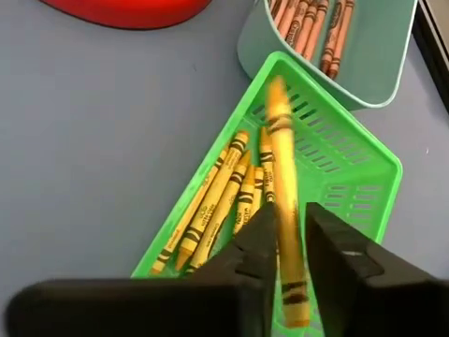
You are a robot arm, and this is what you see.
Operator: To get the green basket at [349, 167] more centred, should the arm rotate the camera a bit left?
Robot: no
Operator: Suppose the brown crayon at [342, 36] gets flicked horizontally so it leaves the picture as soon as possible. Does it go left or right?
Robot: right
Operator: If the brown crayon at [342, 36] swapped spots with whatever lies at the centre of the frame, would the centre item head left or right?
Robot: right
